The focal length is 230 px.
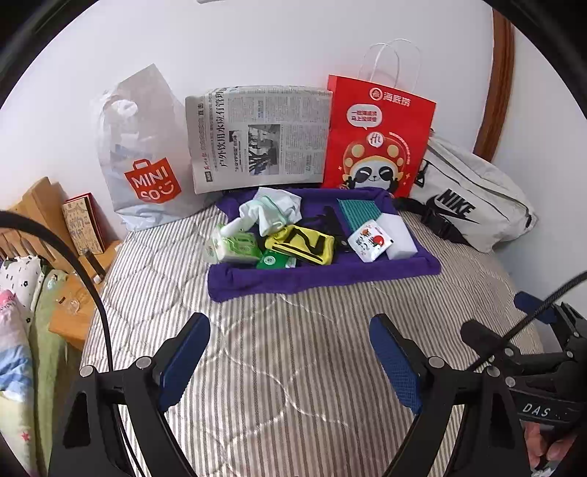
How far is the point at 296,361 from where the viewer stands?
0.257 meters

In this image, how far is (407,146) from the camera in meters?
0.401

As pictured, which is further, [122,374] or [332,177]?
[332,177]

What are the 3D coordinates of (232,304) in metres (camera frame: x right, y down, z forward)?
(-0.082, 0.072, 0.310)

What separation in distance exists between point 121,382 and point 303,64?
0.533 metres

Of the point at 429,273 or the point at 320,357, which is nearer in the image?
the point at 320,357

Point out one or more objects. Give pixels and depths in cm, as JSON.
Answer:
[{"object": "translucent shop bag", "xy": [143, 161], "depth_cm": 28.3}, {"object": "teal cloth", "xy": [360, 213], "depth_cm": 43.3}, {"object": "white sponge", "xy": [398, 237], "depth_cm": 35.2}, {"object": "folded newspaper", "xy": [257, 139], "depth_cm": 38.6}, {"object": "green tissue pack", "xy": [235, 250], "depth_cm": 30.2}, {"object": "small sachet", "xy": [371, 240], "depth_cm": 36.7}]

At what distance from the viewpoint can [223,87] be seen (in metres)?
0.352

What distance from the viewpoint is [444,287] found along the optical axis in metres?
0.339

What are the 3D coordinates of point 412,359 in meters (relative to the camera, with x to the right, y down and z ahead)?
(0.049, 0.042, 0.072)

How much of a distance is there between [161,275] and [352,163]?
429 mm

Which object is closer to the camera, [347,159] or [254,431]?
[254,431]

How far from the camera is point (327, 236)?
1.245 feet

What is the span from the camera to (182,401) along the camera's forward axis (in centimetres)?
20.8

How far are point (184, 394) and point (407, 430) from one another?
28.1 centimetres

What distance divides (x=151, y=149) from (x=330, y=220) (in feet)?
1.139

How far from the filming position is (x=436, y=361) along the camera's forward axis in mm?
69

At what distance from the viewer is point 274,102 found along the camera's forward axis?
0.341 meters
